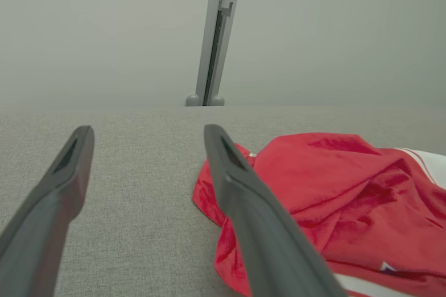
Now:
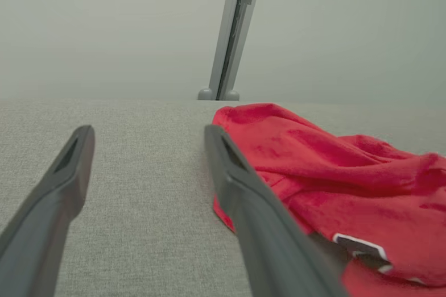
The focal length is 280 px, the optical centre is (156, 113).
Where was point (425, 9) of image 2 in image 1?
[392, 14]
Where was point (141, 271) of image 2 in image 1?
[133, 250]
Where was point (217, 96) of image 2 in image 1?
[204, 102]
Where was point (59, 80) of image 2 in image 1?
[54, 92]
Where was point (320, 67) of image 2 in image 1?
[298, 71]
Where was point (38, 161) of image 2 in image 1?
[42, 166]
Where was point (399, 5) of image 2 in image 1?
[368, 12]
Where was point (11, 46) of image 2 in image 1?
[8, 61]
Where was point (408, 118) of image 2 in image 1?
[372, 116]
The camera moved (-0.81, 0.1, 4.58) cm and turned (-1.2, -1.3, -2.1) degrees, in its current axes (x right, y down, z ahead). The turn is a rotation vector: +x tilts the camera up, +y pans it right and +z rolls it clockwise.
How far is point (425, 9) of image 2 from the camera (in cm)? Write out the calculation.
Match in image 1: (392, 14)
Lens distortion: too large to triangulate
Depth ≈ 69.5 cm
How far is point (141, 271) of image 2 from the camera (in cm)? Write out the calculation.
Match in image 1: (133, 250)
Lens distortion: small
Corrected for the turn = (133, 250) rotated by (1.2, 1.3, 2.1) degrees = (135, 242)
Parallax in y = 242 - 271 = -29 px
Pixels from centre = 242 - 113 = 129 px
Depth = (focal length * move down - pixels from centre * move ahead) / parallax = (280 * 0.1 - 129 * 4.58) / (-29) = (28 - 590.82) / (-29) = -562.82 / (-29) = 19.4 cm
